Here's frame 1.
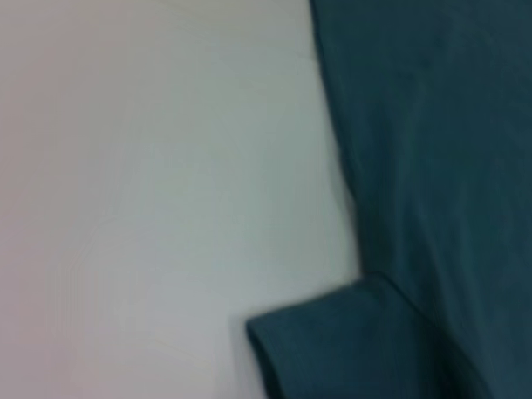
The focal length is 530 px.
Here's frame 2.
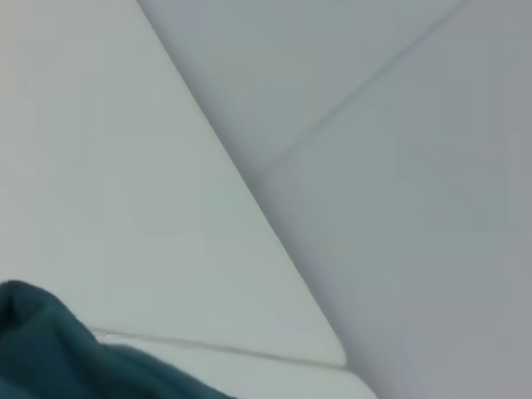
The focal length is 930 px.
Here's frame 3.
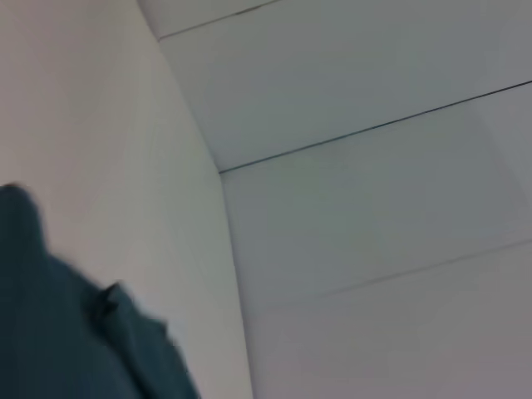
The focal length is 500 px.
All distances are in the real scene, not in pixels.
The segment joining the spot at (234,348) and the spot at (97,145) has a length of 48 cm.
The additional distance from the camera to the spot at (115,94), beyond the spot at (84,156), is 13 cm.
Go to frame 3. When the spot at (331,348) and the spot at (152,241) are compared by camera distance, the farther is the spot at (331,348).
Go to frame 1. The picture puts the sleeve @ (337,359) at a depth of 23 cm.
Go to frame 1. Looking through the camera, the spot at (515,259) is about 33 cm away.
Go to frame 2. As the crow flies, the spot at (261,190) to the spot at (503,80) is 22 cm.
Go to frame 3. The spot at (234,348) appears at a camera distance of 84 cm.
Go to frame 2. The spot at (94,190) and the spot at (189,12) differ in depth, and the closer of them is the spot at (94,190).
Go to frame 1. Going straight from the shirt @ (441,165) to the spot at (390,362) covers 15 cm.
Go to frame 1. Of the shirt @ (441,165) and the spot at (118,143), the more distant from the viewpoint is the shirt @ (441,165).
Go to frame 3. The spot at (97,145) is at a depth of 48 cm.
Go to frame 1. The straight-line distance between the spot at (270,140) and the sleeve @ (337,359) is 12 cm.
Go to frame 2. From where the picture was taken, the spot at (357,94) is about 79 cm away.
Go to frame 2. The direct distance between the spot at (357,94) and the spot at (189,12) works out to 20 cm.
